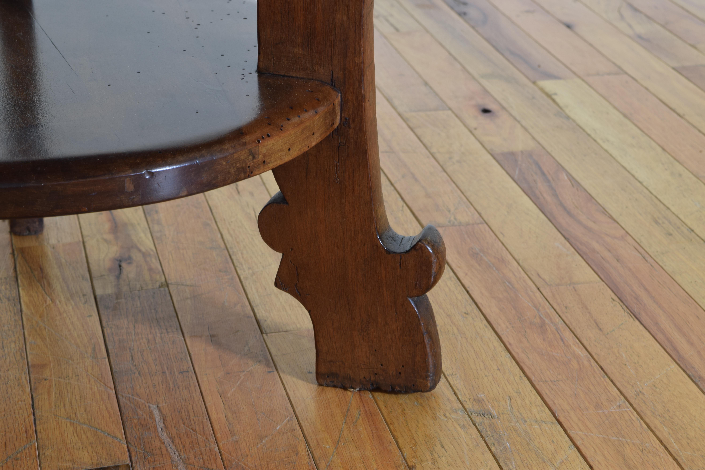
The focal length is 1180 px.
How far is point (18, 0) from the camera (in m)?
0.964
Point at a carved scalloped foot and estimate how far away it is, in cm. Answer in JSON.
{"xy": [356, 277], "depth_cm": 97.8}
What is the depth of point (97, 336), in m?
1.076
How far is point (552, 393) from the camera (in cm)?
103.1
